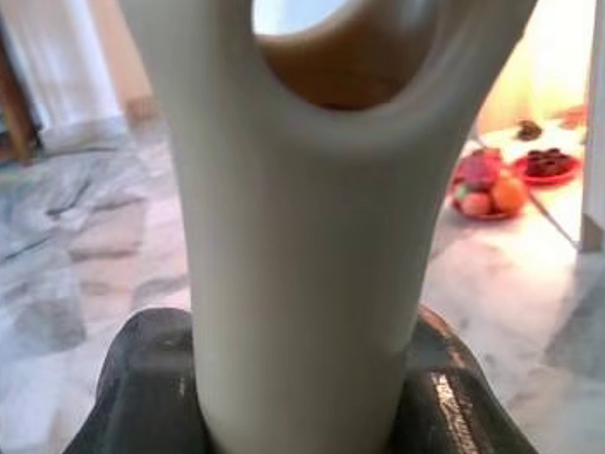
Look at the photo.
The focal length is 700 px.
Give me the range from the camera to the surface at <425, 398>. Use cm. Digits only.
6.9
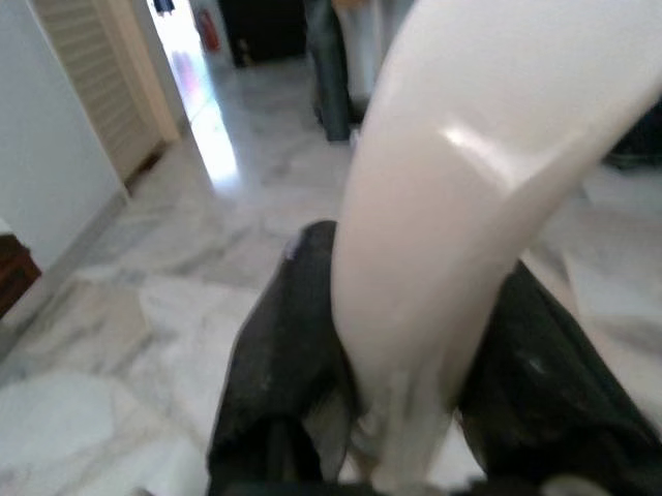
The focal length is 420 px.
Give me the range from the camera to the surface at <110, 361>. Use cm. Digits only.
111.2
